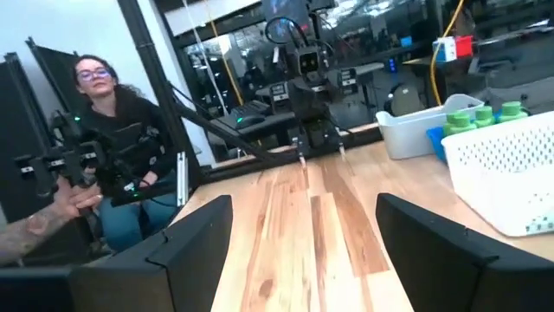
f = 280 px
Seen from the wrist camera, the white basket seen at <500, 154> is offset from the fingertips by 31.9 cm right.
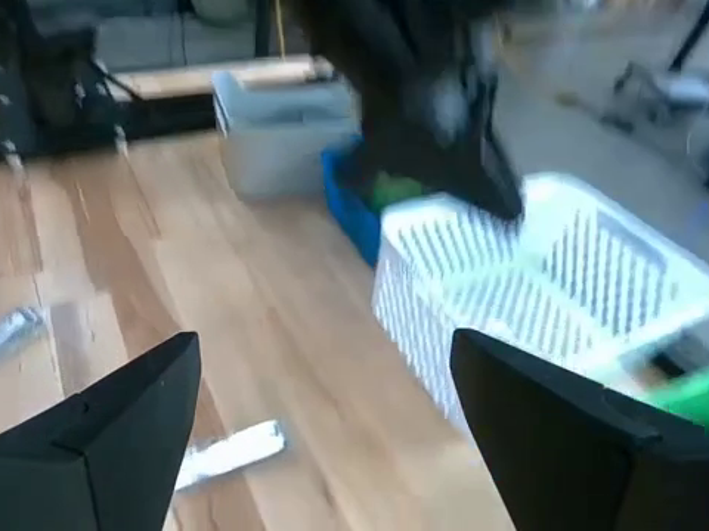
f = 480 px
Seen from the wrist camera, the white basket seen at <572, 282> is offset from the fingertips by 23.0 cm right.
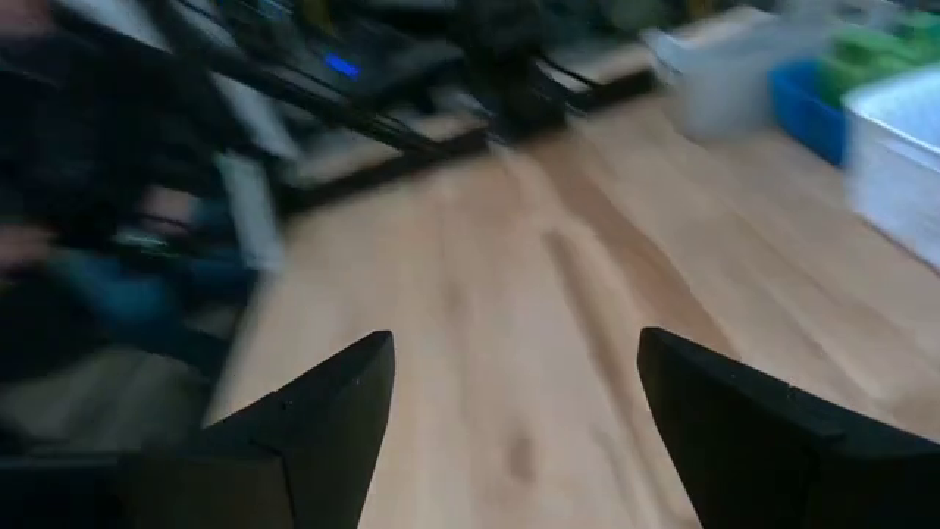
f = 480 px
Seen from the wrist camera, the white basket seen at <892, 184> is offset from the fingertips by 26.0 cm right.
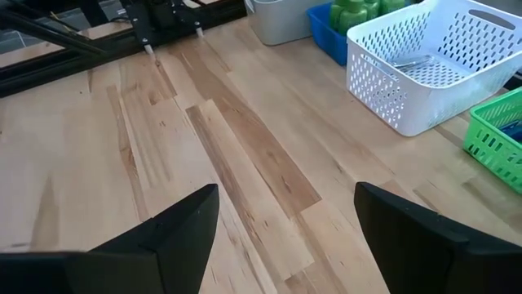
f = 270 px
Seen from the wrist camera, the white basket seen at <459, 31> is offset from the fingertips by 27.4 cm right.
